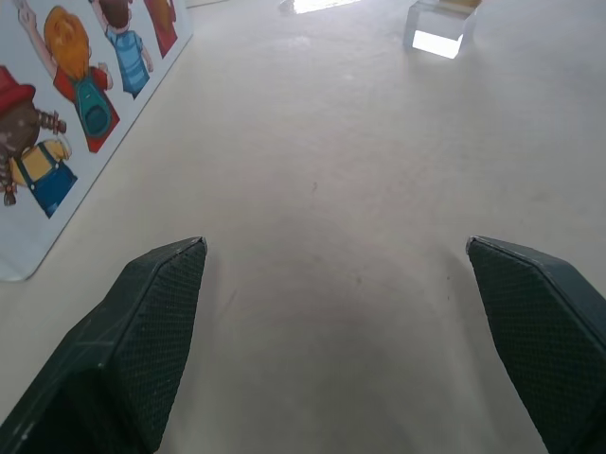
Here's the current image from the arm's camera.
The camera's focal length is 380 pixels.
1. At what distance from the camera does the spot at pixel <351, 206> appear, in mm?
I'd say 134 millimeters.
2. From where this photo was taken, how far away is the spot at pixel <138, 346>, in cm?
6.2 centimeters.
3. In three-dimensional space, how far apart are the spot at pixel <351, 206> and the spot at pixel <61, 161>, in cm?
Somewhere around 10.7 centimeters.
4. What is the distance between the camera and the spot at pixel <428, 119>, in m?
Somewhere near 0.168 meters.
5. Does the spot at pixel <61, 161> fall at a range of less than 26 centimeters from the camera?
yes
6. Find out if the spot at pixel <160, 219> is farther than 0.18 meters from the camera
no
